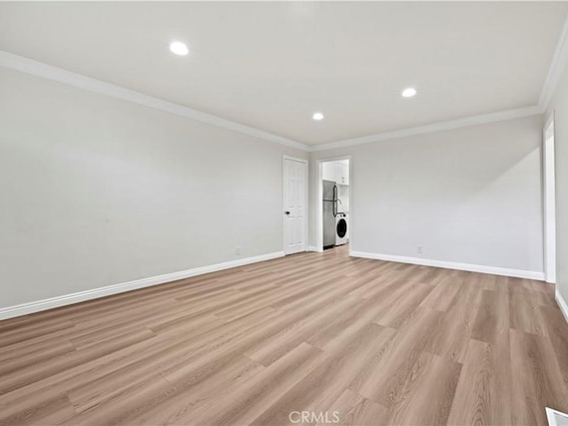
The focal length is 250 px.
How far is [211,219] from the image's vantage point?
13.6 feet

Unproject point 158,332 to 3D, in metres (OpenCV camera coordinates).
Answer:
(-1.06, 1.01, 2.19)

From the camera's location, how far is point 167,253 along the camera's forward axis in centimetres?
365

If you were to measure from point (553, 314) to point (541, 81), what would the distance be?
2.54 m

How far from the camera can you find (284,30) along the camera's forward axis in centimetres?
205

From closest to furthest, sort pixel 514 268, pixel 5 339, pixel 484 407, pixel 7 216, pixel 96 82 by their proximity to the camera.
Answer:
pixel 484 407, pixel 5 339, pixel 7 216, pixel 96 82, pixel 514 268

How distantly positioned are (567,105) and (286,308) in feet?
10.5

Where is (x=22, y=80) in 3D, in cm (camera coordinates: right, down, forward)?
(-257, -131, 263)

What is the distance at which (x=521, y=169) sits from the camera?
349cm

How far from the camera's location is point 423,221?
4.39 meters

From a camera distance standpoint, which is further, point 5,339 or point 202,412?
point 5,339

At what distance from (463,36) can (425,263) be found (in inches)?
138

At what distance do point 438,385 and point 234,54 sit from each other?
9.97 ft

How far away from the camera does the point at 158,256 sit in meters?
3.56

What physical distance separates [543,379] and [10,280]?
14.3ft

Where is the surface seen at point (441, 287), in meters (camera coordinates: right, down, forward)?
(2.05, 0.97, 3.14)

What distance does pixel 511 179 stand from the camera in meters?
3.56

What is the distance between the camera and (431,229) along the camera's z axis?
4.31 metres

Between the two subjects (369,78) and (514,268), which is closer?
(369,78)

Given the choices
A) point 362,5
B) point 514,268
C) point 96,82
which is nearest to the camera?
point 362,5

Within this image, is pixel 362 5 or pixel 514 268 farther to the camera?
pixel 514 268

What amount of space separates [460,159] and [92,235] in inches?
211

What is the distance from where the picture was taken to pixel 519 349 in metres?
1.75
